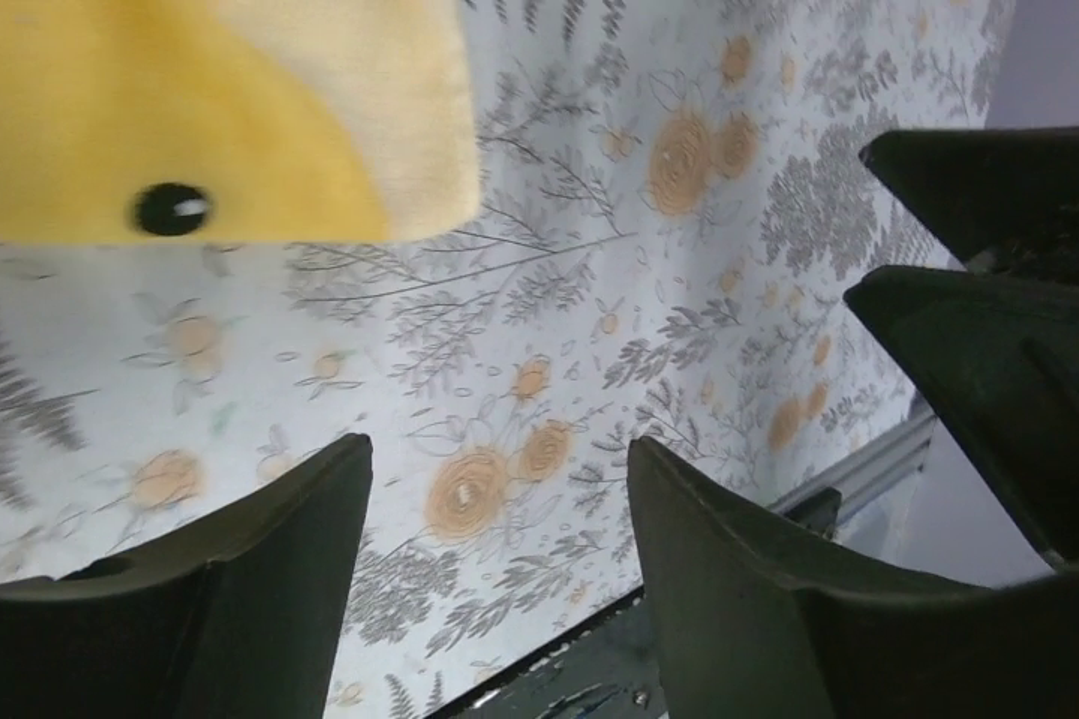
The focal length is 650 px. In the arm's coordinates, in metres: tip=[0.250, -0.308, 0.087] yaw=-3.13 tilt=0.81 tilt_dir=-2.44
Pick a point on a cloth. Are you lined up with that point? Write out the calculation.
Cloth: pixel (111, 382)
Going straight down, the gripper lands at: (340, 350)
Error right in the picture ≈ -0.065 m
Error up in the picture ≈ 0.007 m (as if seen from straight overhead; perspective puts the point's pixel below the landing spot)
Picture right, in the arm's axes = (cos(yaw), sin(yaw)) = (cos(-3.13), sin(-3.13)) = (-1.000, -0.012)
Picture up, in the arm's axes = (-sin(yaw), cos(yaw)) = (0.012, -1.000)
Move = error right × picture right + error up × picture up = -0.065 × (-1.000, -0.012) + 0.007 × (0.012, -1.000) = (0.065, -0.006) m
New position = tip + move = (0.250, -0.308) + (0.065, -0.006) = (0.315, -0.314) m
Length of the move = √(0.065² + (-0.006)²) = 0.065 m
Lined up (within 0.02 m)? 0.065 ≥ 0.02, so no
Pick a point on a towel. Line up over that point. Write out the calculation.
Towel: pixel (89, 120)
Going straight down, the gripper lands at: (340, 350)
Error right in the picture ≈ -0.059 m
Error up in the picture ≈ 0.072 m
Picture right, in the arm's axes = (cos(yaw), sin(yaw)) = (cos(-3.13), sin(-3.13)) = (-1.000, -0.012)
Picture up, in the arm's axes = (-sin(yaw), cos(yaw)) = (0.012, -1.000)
Move = error right × picture right + error up × picture up = -0.059 × (-1.000, -0.012) + 0.072 × (0.012, -1.000) = (0.060, -0.071) m
New position = tip + move = (0.250, -0.308) + (0.060, -0.071) = (0.310, -0.379) m
Length of the move = √(0.060² + (-0.071)²) = 0.093 m
Already lined up (within 0.02 m)? 0.093 ≥ 0.02, so no
